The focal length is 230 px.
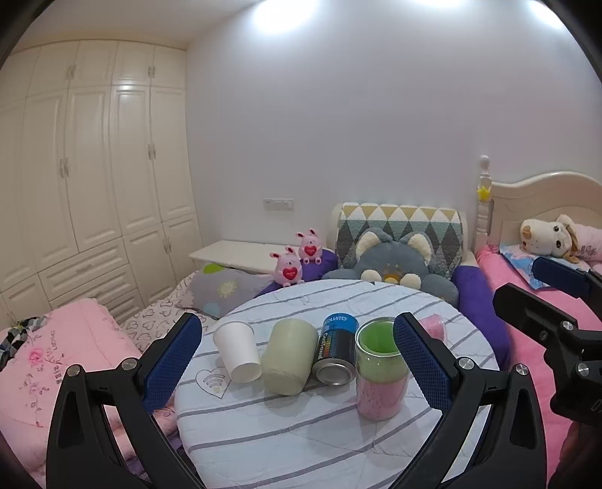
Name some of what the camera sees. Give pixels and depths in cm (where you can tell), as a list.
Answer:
- white paper cup [238, 351]: 31.1 cm
- blue can [336, 354]: 29.0 cm
- pale green cup [289, 356]: 29.0 cm
- clear cup [379, 371]
- grey plush cat [391, 263]: 94.5 cm
- round striped table [301, 436]: 21.7 cm

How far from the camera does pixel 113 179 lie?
1285 mm

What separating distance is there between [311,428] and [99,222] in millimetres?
1804

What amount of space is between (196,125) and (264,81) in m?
0.767

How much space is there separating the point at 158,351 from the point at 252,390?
28.2 centimetres

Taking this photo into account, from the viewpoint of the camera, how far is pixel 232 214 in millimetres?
1814

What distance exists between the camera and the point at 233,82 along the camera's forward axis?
4.615ft

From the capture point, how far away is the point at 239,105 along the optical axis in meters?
1.455

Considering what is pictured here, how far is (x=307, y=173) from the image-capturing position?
1.399 metres

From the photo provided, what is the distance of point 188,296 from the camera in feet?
4.179

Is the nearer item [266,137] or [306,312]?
[306,312]

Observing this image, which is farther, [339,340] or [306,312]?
[306,312]

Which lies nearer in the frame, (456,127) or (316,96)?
(456,127)

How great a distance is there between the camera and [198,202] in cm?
197.9

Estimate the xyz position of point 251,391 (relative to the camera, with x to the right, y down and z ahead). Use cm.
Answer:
(-6.7, 21.5, 29.4)

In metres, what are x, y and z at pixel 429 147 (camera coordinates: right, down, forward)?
(0.702, -0.526, 0.995)

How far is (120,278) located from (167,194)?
0.816m

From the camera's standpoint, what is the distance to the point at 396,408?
0.716ft
